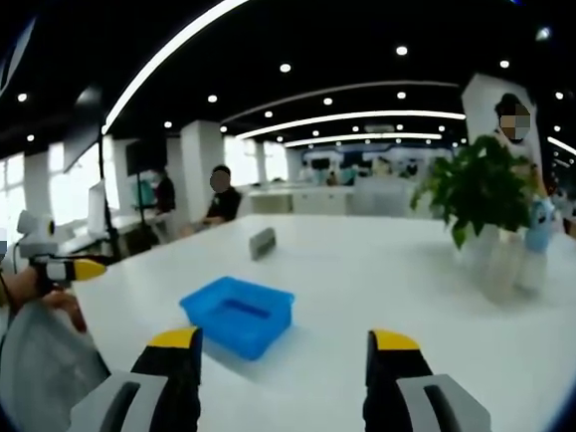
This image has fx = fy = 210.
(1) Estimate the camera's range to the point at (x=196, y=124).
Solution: I'd say 341.8 cm.
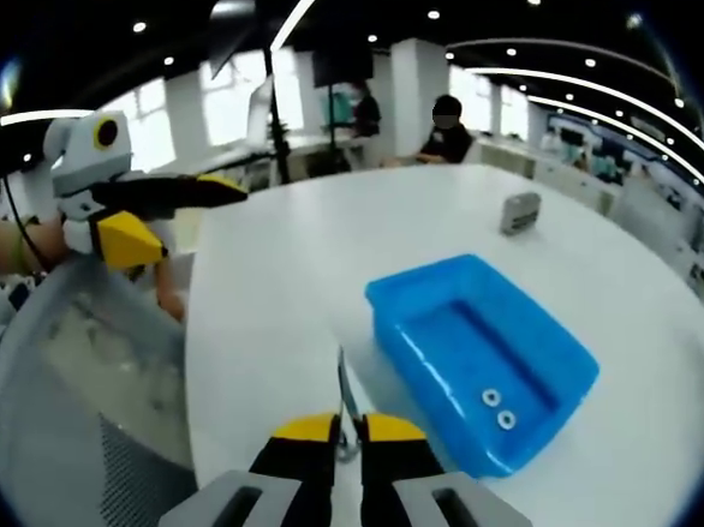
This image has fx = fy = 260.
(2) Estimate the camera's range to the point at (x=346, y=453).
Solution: I'd say 13.3 cm.
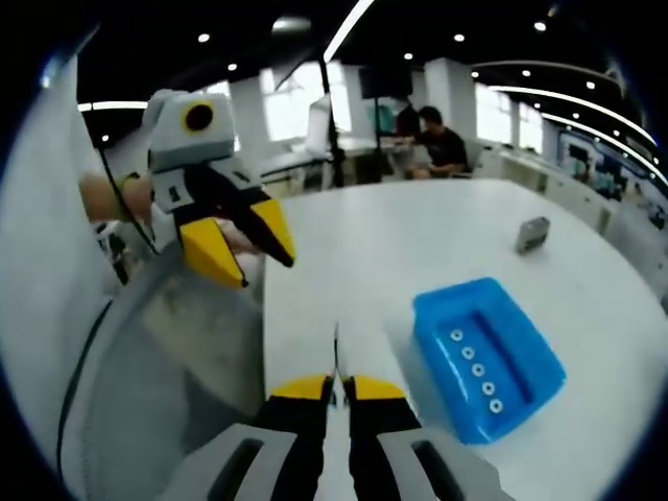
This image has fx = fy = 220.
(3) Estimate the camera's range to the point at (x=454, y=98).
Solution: I'd say 232.3 cm.
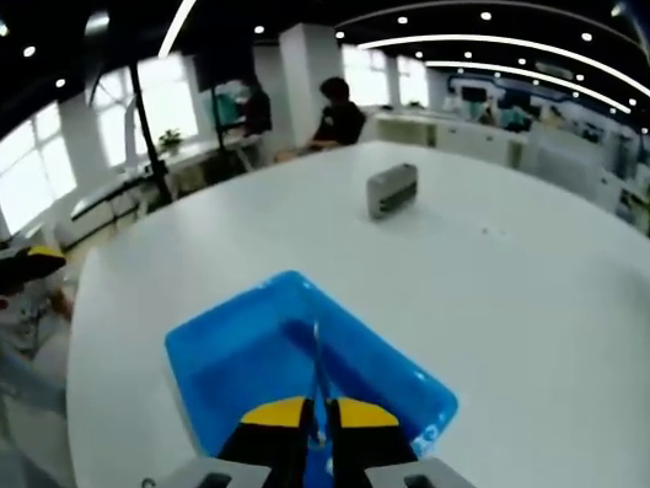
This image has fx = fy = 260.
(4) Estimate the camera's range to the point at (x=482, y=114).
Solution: I'd say 374.4 cm.
